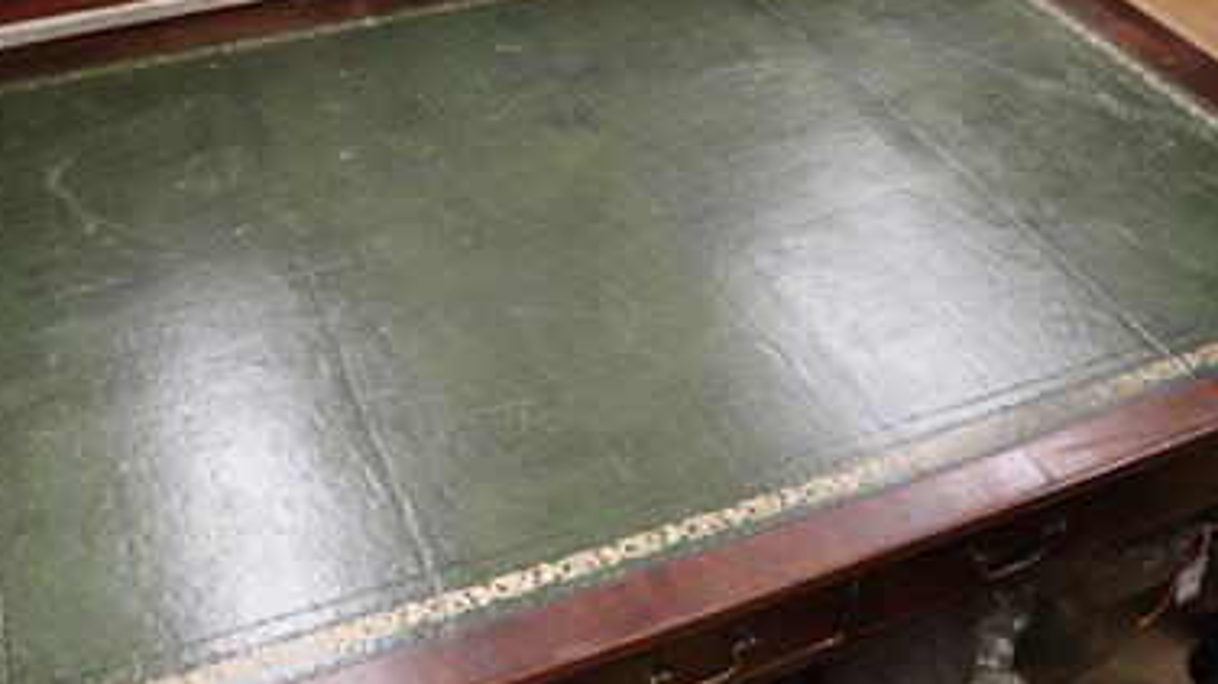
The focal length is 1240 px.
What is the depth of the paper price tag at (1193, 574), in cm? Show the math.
Opposite edges: (1201, 549), (1184, 604)
Physical span ≈ 7.0 cm
Apparent span = sqrt((1201 - 1184)^2 + (604 - 549)^2) = 58 px
Depth = focal length * physical span / apparent span = 1240 * 7.0 / 58 = 149.7 cm
